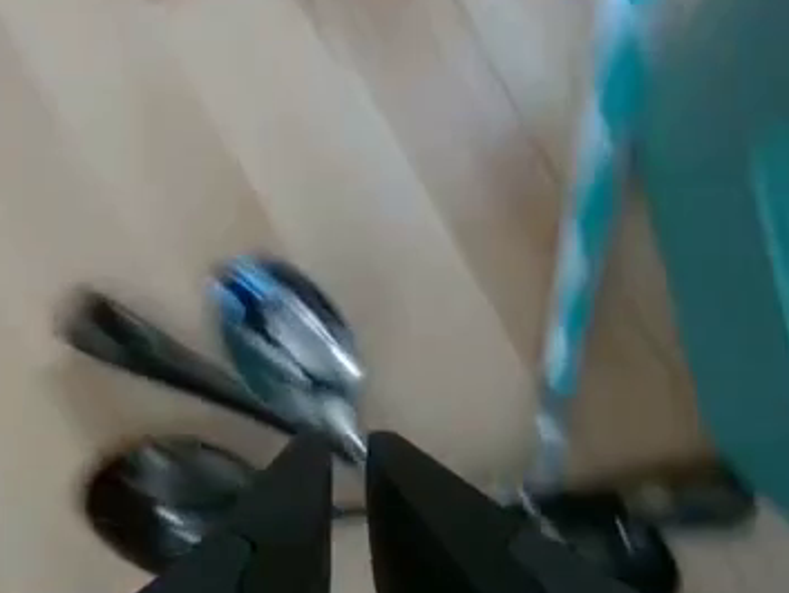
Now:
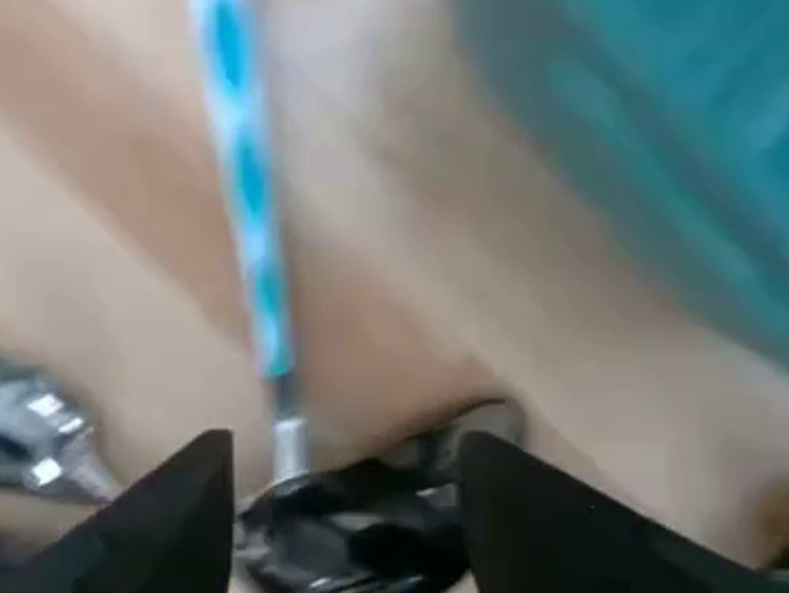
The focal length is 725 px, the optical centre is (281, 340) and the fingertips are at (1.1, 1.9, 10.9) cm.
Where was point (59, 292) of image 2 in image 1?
[362, 255]
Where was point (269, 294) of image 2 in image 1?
[576, 316]
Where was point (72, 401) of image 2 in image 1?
[356, 355]
